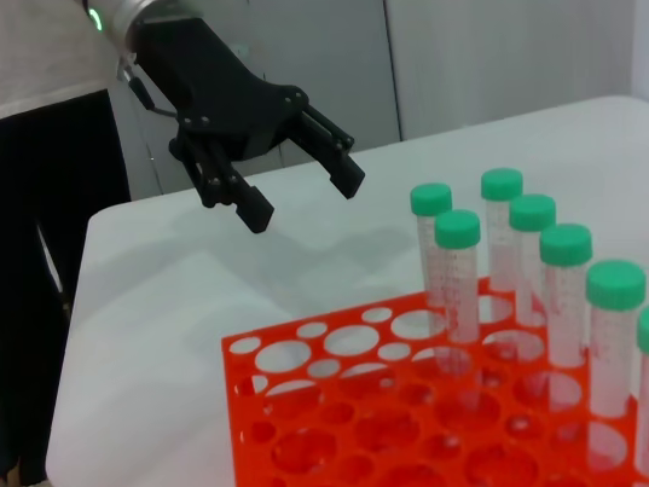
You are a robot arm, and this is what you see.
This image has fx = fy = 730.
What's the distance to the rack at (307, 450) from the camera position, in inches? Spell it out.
Twelve inches.

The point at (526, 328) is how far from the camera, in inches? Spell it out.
Fourteen inches.

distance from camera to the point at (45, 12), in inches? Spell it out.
Forty-four inches.

